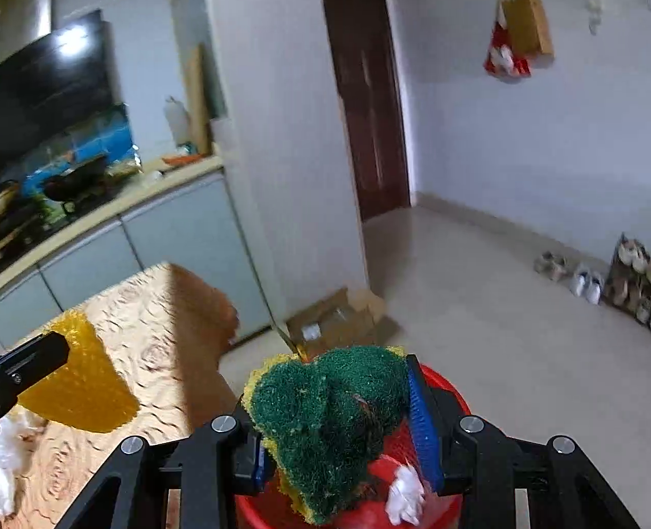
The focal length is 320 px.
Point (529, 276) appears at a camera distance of 4.3 feet.
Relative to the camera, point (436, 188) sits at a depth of 6.9 feet.
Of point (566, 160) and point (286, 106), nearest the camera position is point (286, 106).
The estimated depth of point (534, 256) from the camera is 4.7 feet.
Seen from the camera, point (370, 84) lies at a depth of 5.8 feet.
